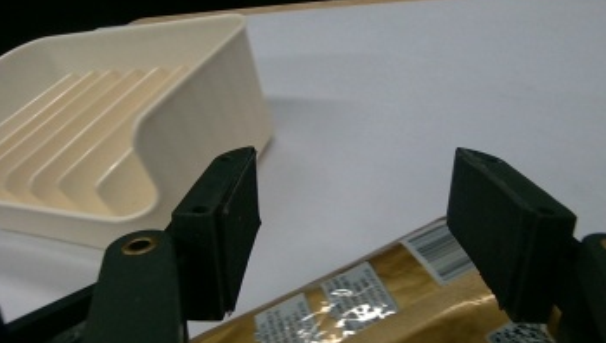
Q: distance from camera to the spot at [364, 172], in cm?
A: ~24.2 centimetres
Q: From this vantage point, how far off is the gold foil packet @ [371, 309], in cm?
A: ~14.8 centimetres
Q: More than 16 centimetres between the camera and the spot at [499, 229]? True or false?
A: false
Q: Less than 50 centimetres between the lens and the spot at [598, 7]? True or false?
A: true
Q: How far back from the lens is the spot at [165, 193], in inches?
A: ~7.5 inches
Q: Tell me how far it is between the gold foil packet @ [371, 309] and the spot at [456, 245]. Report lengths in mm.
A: ~45 millimetres
